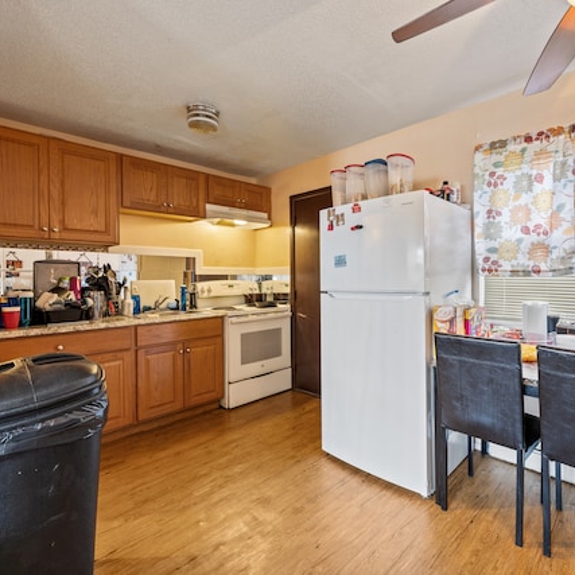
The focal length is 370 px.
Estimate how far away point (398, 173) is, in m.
2.248
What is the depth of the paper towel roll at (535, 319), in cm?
211.9
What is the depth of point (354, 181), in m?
2.389
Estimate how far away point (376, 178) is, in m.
2.320
